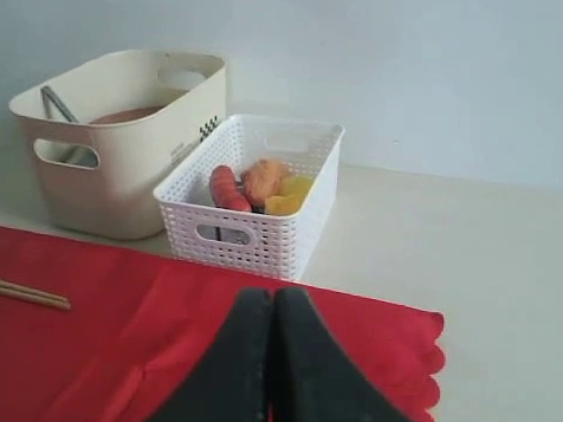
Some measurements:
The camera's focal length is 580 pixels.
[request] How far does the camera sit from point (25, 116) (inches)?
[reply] 22.9
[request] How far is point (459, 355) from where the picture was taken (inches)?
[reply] 19.4
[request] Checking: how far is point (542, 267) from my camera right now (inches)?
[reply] 23.1
